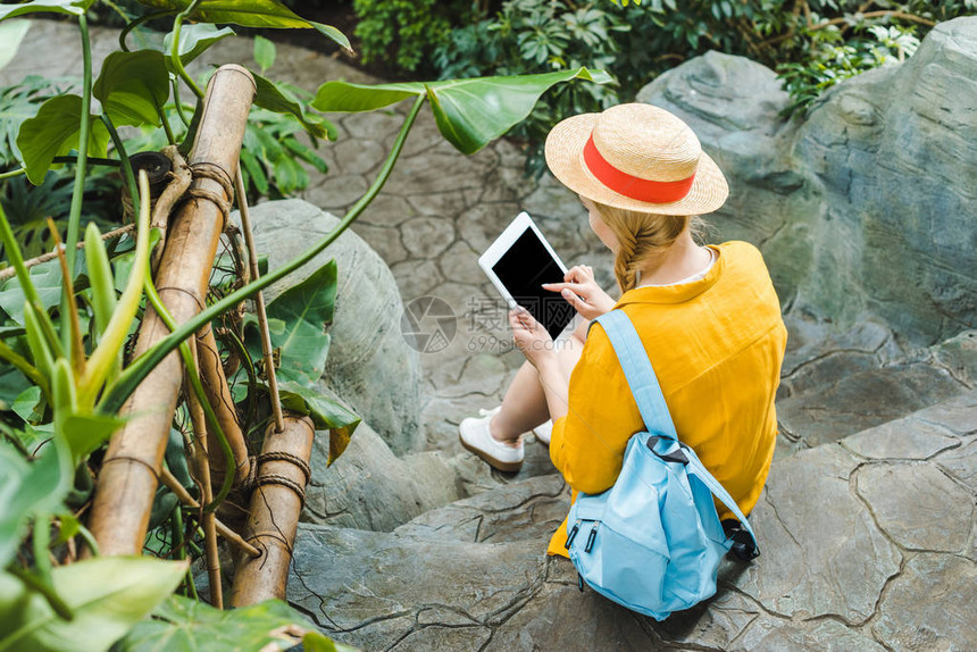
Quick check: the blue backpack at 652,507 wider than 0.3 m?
No.
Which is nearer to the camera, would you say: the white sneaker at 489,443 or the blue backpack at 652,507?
blue backpack
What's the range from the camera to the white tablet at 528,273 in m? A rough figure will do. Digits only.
2.0
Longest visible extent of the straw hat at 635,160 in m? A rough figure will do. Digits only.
0.3
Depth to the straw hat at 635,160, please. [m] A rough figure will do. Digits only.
1.7
